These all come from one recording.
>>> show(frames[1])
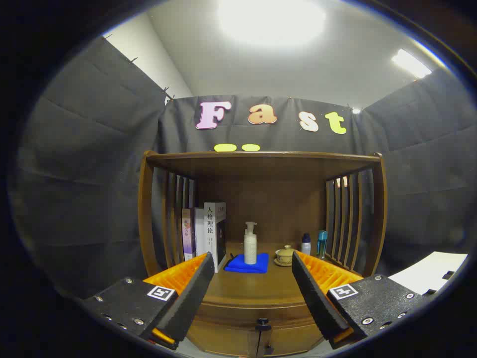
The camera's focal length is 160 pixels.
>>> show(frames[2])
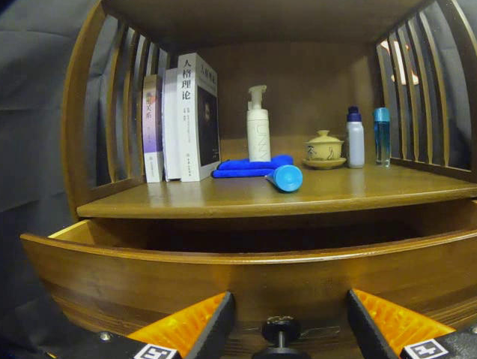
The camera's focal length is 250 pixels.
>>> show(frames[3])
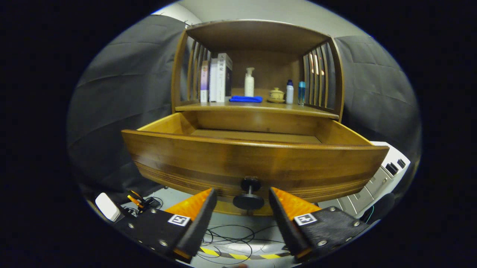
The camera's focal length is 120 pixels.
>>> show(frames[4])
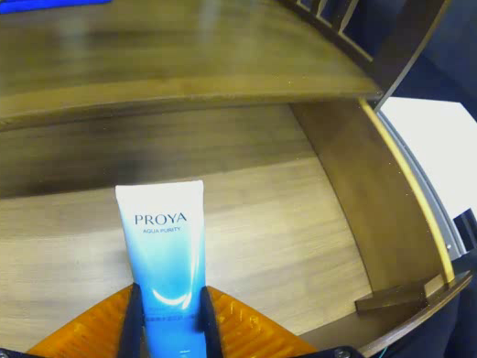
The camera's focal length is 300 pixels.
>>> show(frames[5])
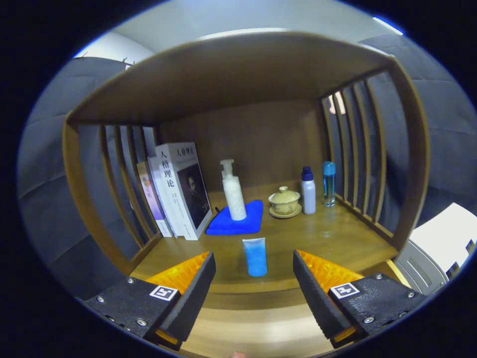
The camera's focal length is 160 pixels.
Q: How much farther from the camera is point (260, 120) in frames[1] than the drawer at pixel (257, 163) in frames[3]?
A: 97.1 cm
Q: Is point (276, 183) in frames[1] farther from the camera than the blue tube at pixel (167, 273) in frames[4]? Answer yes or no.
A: yes
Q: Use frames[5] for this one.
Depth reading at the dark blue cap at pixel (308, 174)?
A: 36.9 cm
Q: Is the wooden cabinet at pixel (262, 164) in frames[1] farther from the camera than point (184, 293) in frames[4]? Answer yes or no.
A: yes
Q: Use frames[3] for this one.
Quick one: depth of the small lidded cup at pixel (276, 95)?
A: 50.1 cm
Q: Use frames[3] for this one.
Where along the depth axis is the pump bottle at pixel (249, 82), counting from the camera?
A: 50.1 cm
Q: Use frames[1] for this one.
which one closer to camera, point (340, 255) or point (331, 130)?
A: point (340, 255)
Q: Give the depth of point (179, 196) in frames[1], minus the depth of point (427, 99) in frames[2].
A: 17.5 cm
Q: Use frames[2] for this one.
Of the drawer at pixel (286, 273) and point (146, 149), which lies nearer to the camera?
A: the drawer at pixel (286, 273)
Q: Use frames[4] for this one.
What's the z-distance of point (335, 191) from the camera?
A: 32.8 cm
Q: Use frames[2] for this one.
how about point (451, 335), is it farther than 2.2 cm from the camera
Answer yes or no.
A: yes
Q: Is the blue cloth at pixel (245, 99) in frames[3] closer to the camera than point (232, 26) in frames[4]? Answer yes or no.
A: no
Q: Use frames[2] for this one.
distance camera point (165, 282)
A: 14.3 cm
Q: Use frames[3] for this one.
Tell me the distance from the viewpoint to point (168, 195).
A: 79.0 cm
